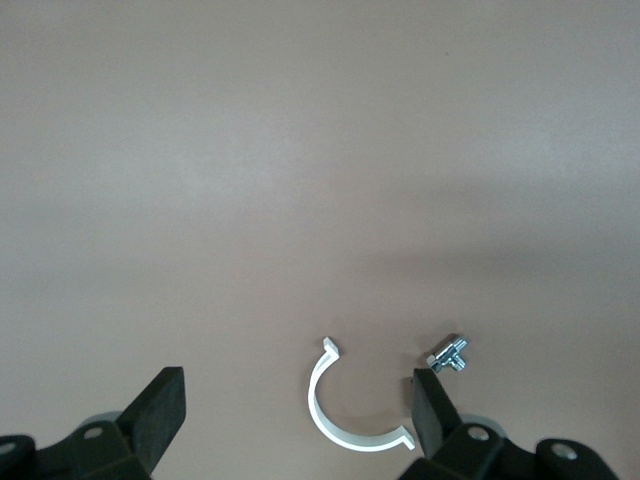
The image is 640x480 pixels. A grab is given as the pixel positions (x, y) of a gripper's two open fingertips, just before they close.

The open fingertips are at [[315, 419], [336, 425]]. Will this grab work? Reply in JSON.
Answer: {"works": false, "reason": "finger_hits_object"}

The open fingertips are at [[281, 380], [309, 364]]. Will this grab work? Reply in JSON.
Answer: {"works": false, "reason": "misses"}

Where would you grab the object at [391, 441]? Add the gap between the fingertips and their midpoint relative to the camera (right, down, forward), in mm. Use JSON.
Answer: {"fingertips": [[317, 437], [345, 416]], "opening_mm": 55, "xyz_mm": [12, 268, 566]}

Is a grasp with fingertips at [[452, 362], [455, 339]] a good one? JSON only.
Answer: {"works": false, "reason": "too_narrow"}

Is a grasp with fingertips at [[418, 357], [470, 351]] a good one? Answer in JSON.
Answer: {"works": true}

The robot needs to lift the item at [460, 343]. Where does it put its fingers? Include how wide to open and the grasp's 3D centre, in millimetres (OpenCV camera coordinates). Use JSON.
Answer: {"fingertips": [[444, 378], [448, 323]], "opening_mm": 81, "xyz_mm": [172, 149, 538]}

